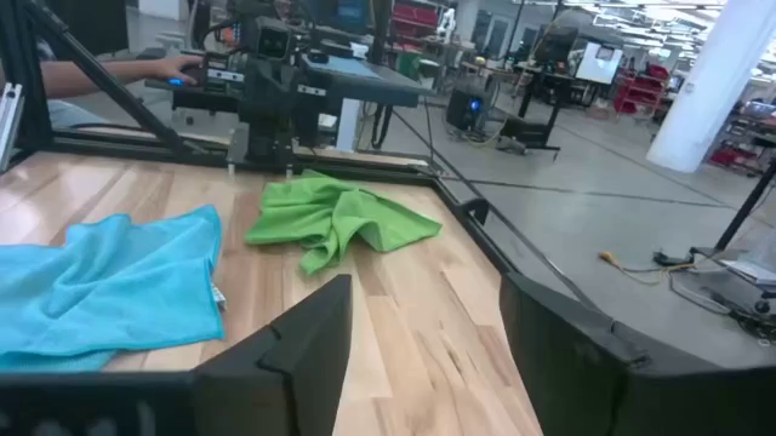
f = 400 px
side shift to align with the blue towel at (106, 294): left by 29.6 cm
end effector to the blue towel at (106, 294) axial: 24.5 cm
Up/down (gripper camera) from the gripper axis to the blue towel at (106, 294): down
